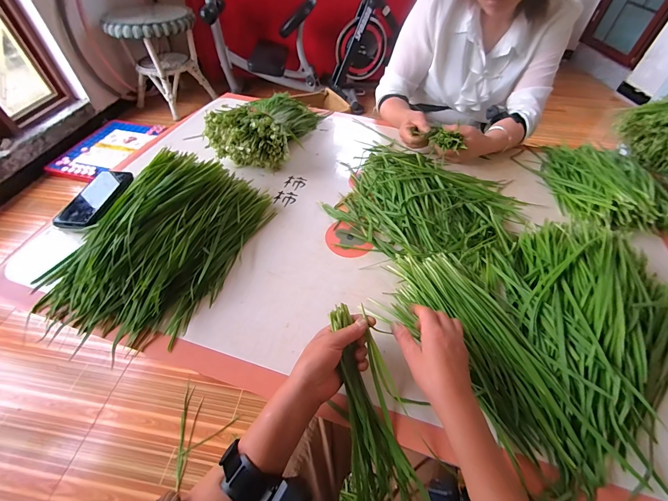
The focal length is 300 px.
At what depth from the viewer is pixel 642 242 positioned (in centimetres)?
56.9

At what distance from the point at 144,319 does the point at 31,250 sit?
28.5 cm

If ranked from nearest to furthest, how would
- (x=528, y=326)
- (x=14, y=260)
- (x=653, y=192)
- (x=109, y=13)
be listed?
(x=528, y=326) < (x=14, y=260) < (x=653, y=192) < (x=109, y=13)

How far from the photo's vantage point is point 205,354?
3.644 ft

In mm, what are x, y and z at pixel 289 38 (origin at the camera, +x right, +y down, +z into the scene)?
(-326, -1538, 2189)

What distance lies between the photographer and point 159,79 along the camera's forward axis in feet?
6.844

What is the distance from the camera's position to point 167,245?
48.1 centimetres

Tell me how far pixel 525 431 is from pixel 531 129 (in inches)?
28.06

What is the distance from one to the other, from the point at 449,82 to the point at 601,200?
0.481 m

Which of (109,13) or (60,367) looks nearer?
(60,367)

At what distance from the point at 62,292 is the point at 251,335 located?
0.307 meters

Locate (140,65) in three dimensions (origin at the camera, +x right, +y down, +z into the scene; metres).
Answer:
(-1.365, -1.302, 2.123)

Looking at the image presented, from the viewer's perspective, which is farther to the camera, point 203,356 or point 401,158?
point 203,356

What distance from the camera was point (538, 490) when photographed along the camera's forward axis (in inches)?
13.48

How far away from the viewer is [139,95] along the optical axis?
7.481 feet

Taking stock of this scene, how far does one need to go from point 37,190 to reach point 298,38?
6.171 ft

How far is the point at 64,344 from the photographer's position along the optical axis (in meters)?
1.182

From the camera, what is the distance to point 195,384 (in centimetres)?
105.7

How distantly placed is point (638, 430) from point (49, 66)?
291.7cm

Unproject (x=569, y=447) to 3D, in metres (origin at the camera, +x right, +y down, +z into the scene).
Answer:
(0.280, 0.236, 0.359)

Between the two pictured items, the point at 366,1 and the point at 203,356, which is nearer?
the point at 203,356

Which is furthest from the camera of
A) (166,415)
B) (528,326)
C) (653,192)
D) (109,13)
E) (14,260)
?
(109,13)

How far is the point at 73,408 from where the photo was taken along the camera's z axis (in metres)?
0.993
